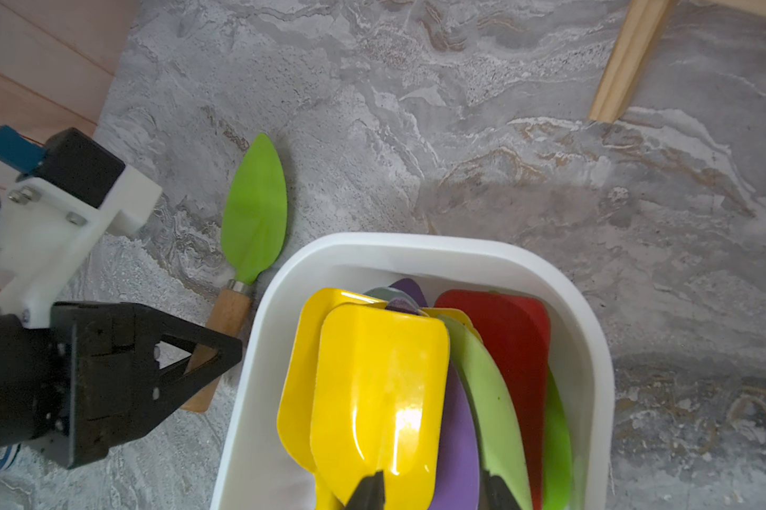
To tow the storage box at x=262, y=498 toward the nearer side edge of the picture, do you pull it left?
Yes.
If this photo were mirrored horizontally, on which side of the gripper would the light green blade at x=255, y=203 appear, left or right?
Right.
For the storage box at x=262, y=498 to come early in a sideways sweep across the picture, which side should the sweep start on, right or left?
Left.
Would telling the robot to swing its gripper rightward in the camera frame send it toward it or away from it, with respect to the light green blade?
Away from it.
